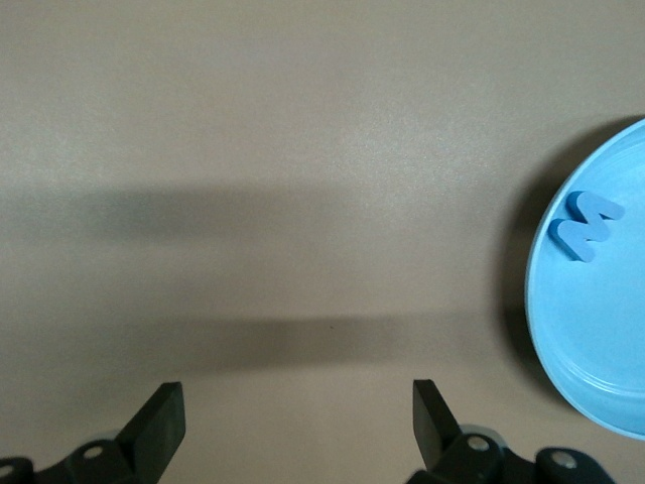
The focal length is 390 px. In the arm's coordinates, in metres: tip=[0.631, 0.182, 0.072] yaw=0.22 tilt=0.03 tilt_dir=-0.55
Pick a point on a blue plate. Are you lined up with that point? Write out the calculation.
Blue plate: pixel (586, 274)
Spot straight below the gripper: (302, 324)
Offset right in the picture: about 0.174 m
Offset up in the picture: about 0.029 m
Picture right, in the arm's axes = (cos(yaw), sin(yaw)) = (cos(0.22), sin(0.22)) = (0.976, 0.218)
Picture up, in the arm's axes = (-sin(yaw), cos(yaw)) = (-0.218, 0.976)
Move = offset right * picture right + offset up * picture up = 0.174 * (0.976, 0.218) + 0.029 * (-0.218, 0.976) = (0.164, 0.066) m
Goal = tip + move = (0.631, 0.182) + (0.164, 0.066) = (0.795, 0.248) m
Distance to move = sqrt(0.164^2 + 0.066^2) = 0.177 m
Lined up (within 0.02 m)? 0.177 >= 0.02, so no
